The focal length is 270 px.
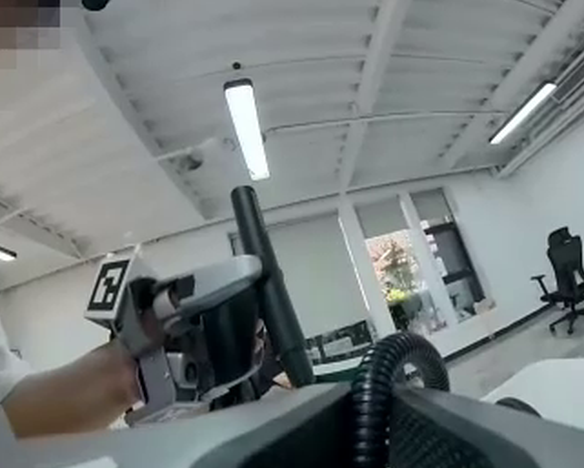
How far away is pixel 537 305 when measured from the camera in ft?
10.079

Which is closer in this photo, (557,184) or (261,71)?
(261,71)

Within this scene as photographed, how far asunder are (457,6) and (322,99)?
138.2 cm

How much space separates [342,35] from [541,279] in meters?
3.241

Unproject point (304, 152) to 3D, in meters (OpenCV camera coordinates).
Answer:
(0.122, -0.932, 3.107)

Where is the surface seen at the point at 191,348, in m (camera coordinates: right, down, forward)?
(-0.100, 0.107, 0.256)

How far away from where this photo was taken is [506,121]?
2537 millimetres

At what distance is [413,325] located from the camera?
11.239ft

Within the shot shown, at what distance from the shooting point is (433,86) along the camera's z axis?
236.6 centimetres

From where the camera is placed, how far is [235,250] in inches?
153.65

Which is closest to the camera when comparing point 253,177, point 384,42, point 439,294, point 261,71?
point 384,42

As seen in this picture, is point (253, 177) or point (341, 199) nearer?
point (253, 177)

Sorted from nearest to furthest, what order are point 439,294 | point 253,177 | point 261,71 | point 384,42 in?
point 384,42
point 261,71
point 253,177
point 439,294

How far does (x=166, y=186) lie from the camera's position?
2977 mm

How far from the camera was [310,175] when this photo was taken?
3627 mm

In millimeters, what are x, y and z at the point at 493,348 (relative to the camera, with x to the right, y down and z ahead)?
(2528, 1503, 2678)

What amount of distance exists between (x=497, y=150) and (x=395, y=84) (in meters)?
2.762

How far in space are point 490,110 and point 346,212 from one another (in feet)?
7.786

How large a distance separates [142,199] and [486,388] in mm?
4063

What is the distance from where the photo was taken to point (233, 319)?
0.265 meters

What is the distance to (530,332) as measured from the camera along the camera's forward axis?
252.8 cm

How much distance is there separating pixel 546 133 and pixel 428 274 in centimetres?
275.5

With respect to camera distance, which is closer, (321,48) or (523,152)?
(321,48)
